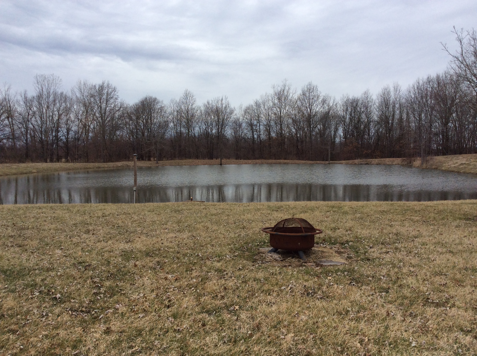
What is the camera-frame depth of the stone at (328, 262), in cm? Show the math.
Opposite edges: (316, 262), (344, 262)
True span parallel to the image plane: about 37.3 cm
Apparent span = 344 - 316 = 28 px
Focal length: about 440 px
Depth = focal length * true span / apparent span = 440 * 37.3 / 28 = 586.1 cm
